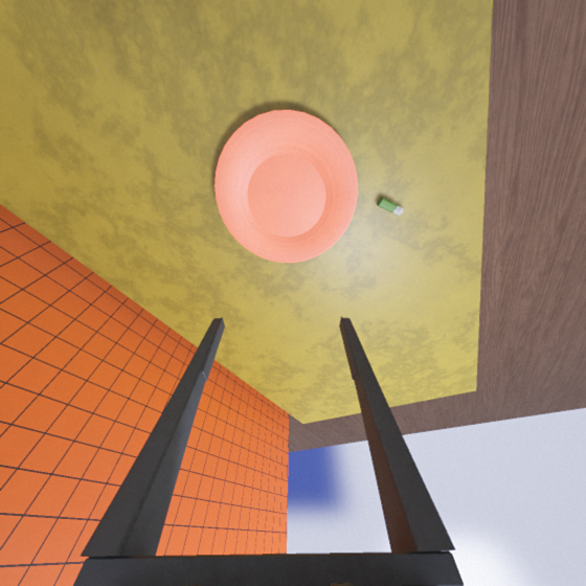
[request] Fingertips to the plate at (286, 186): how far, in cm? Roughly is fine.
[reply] 27 cm from the fingertips.
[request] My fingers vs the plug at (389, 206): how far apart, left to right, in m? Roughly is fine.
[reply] My estimate is 0.17 m right.
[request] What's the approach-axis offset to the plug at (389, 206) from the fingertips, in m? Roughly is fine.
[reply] That'd be 0.26 m.
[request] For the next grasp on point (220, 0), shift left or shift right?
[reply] Point (220, 0)? left.
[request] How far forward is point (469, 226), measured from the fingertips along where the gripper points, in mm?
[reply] Approximately 268 mm.
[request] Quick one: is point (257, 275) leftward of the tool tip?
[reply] yes
